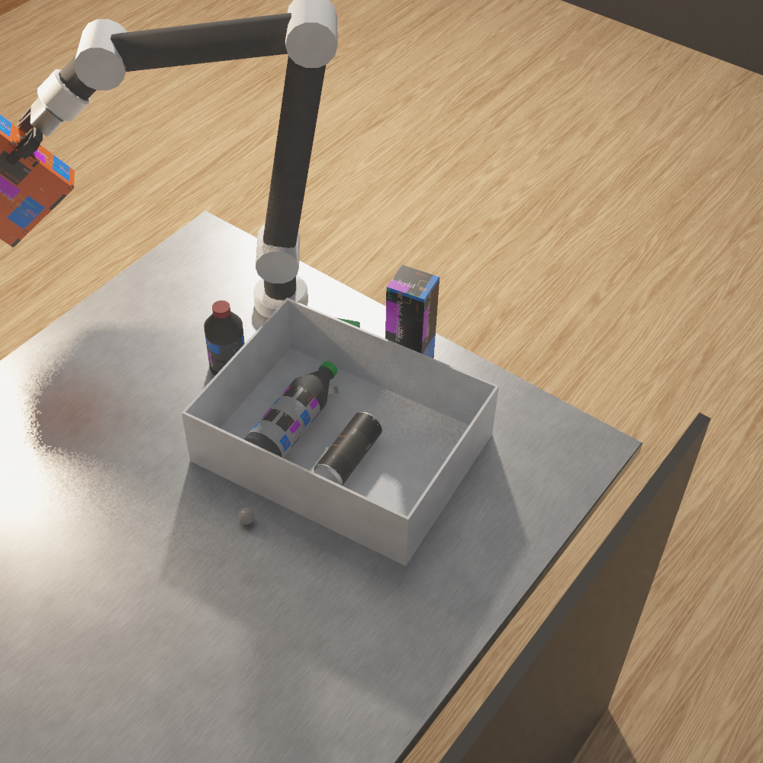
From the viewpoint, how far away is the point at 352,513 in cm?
168.6

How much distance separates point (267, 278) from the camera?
198.7 cm

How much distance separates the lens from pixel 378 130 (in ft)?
12.881

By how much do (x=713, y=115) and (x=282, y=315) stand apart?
2.626 meters

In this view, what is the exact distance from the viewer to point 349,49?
4.277 meters

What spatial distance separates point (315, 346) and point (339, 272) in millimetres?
1487

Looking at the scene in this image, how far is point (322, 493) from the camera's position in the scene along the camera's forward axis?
1691 millimetres

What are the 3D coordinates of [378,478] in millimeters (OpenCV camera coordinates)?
(-6, 156, 1814)

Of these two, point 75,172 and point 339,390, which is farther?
point 75,172

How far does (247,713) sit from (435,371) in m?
0.622

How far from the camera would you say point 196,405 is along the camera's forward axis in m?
1.773

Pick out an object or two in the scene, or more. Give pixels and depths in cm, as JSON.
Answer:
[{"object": "bottle", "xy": [223, 336], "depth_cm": 188.4}, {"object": "can", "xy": [349, 448], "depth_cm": 178.9}]

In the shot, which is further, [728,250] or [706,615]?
[728,250]

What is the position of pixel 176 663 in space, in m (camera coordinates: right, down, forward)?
(-0.289, 0.397, 1.592)

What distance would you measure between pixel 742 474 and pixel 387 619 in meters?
1.591

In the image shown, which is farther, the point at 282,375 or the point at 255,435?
the point at 282,375

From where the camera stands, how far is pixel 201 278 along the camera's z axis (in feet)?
6.987

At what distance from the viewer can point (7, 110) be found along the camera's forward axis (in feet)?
13.037
